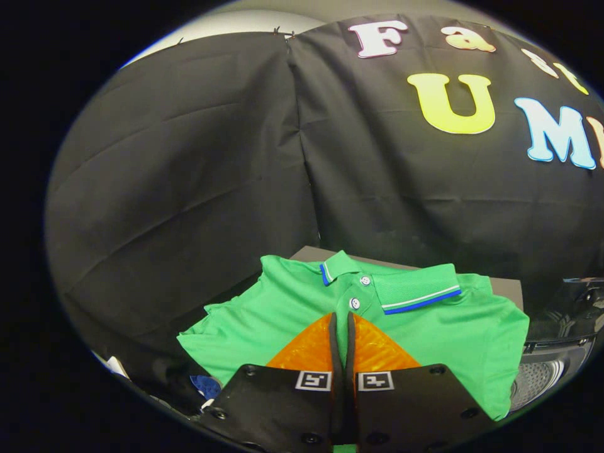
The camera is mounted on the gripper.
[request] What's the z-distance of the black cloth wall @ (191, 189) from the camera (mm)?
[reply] 565 mm
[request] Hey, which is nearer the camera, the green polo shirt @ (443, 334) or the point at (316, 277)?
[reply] the green polo shirt @ (443, 334)
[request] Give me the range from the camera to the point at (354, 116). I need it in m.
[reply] 0.69 m
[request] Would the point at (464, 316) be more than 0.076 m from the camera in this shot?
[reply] yes
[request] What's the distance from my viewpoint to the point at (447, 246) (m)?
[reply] 0.69 m
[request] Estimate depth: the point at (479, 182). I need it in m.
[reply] 0.52 m
